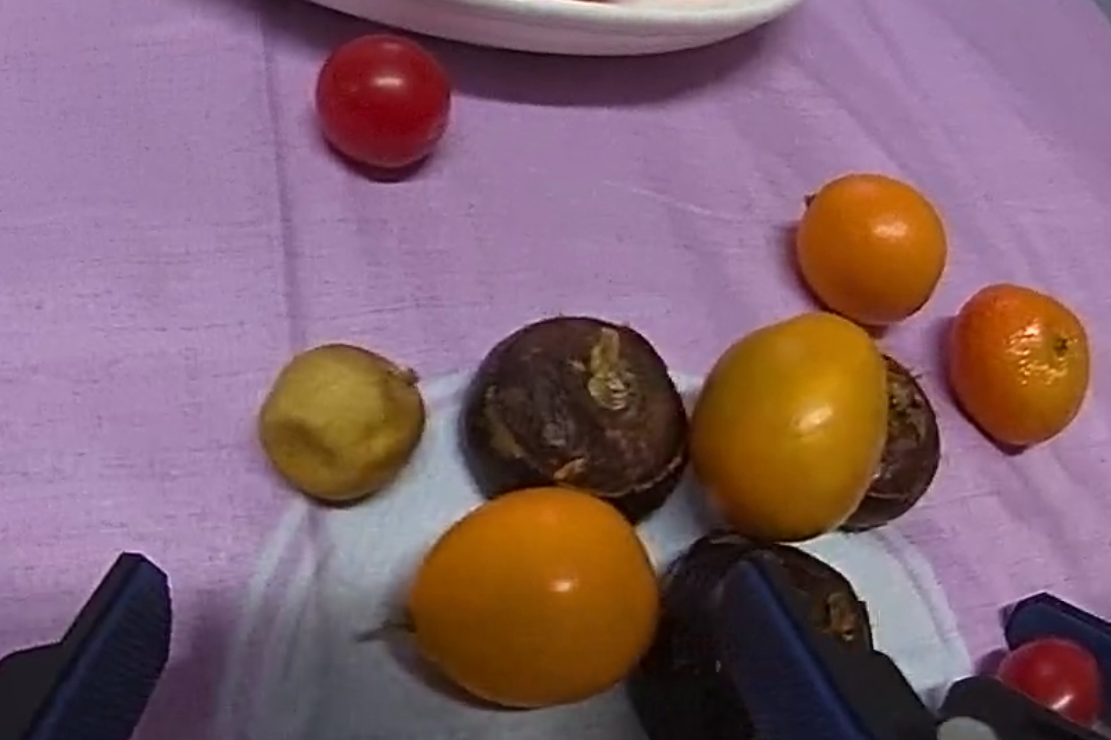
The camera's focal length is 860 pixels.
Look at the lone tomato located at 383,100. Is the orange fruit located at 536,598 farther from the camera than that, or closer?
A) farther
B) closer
B) closer
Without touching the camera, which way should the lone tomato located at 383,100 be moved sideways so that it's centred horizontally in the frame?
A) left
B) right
B) right
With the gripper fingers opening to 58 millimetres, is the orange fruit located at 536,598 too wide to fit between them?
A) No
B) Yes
A) No
